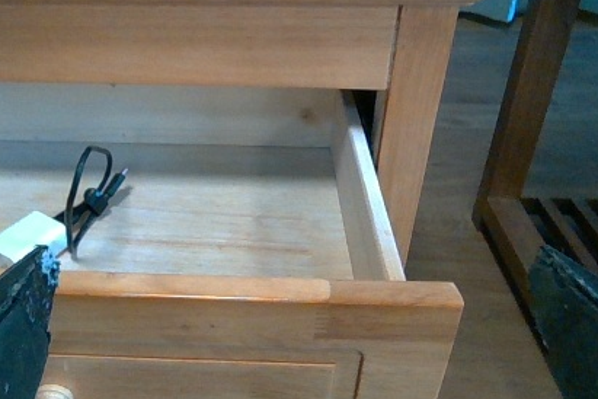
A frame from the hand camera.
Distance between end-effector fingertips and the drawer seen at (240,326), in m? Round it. I'd put it at 0.16 m.
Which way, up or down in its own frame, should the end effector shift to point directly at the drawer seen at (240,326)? Shift down.
